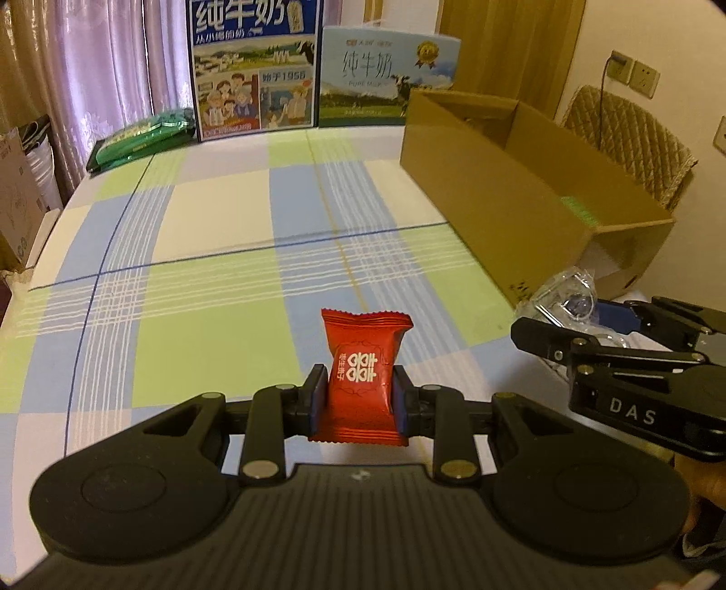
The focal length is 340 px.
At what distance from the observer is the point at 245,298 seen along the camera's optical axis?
1.011 ft

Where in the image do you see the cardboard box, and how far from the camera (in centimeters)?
(522, 199), 27.5 centimeters

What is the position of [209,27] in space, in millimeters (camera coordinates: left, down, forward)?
(239, -417, 375)

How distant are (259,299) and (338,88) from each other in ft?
1.440

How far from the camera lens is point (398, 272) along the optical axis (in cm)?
34.8

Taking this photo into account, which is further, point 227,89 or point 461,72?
point 461,72

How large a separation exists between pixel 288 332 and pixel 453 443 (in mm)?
232

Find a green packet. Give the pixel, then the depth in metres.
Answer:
(140, 136), 0.460 metres

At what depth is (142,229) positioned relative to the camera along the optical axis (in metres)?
0.362

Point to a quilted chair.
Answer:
[635,140]

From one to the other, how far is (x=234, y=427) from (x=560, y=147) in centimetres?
53.7

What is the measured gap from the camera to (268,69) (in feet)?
1.540

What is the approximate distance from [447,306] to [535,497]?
0.915 feet

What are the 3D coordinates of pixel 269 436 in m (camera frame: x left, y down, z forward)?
(0.022, 0.035, 0.074)

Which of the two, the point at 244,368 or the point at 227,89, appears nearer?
the point at 244,368

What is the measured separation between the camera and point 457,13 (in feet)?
1.862

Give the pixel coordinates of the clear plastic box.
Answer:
(566,299)

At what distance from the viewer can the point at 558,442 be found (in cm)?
6.2

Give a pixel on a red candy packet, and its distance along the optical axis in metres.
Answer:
(363, 363), 0.145 metres

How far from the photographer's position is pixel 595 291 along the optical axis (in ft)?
0.588

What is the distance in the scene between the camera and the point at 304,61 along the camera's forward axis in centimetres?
47.8

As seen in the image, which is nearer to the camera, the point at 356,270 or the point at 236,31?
the point at 356,270
